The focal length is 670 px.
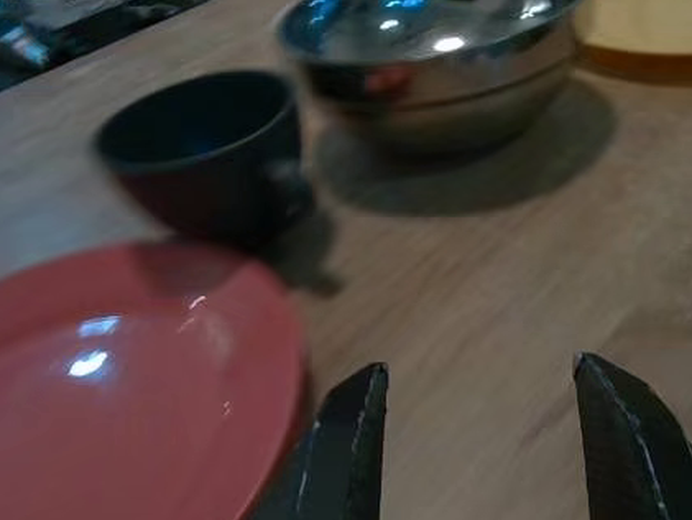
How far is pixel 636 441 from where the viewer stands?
0.076 metres

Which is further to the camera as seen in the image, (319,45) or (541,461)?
(319,45)

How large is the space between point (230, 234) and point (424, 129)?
108 millimetres

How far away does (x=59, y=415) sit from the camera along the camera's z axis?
283 millimetres

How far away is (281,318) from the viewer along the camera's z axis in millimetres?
272

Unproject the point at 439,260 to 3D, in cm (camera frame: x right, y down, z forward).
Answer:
(4.4, 0.0, 31.3)

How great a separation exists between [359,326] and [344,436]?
0.205 meters

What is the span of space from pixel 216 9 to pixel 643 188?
566 millimetres

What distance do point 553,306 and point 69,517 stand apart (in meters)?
0.197

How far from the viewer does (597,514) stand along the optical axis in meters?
0.087

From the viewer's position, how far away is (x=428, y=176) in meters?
0.374

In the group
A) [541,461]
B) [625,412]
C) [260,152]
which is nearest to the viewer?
[625,412]

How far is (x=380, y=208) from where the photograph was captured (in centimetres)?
36.1

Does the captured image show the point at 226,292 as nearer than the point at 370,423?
No

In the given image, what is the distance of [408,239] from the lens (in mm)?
332

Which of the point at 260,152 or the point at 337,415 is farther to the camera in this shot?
the point at 260,152

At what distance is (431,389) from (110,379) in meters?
0.137

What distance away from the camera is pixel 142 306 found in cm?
31.9

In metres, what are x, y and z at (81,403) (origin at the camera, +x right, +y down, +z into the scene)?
(-0.108, 0.059, 0.285)

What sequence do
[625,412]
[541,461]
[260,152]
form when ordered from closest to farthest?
[625,412], [541,461], [260,152]

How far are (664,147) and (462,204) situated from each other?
0.109 metres

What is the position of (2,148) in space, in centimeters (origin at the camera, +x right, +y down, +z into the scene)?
(-27.4, -8.8, 57.4)

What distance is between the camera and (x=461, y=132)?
13.30 inches
